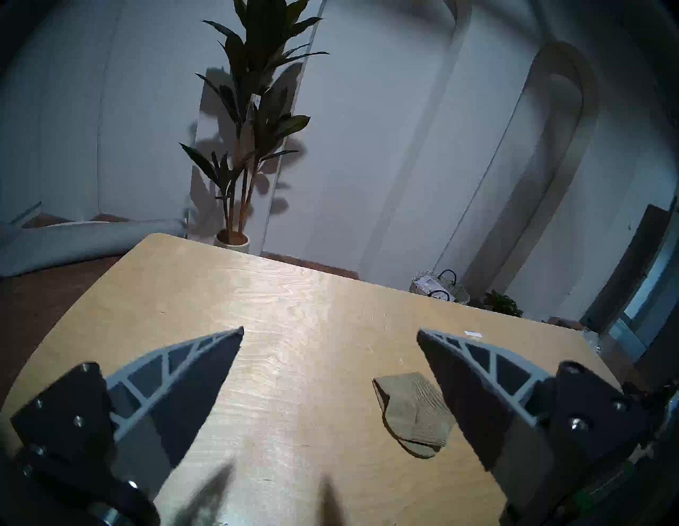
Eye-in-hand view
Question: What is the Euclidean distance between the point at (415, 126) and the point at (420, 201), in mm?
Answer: It comes to 494 mm.

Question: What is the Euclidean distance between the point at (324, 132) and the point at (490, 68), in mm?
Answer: It comes to 1092 mm.

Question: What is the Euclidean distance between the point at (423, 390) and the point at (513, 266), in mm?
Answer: It comes to 2364 mm.

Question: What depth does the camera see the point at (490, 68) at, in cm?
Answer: 130.0 cm from the camera.

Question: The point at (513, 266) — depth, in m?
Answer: I'd estimate 2.160 m.

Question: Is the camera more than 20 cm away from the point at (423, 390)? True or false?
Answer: true

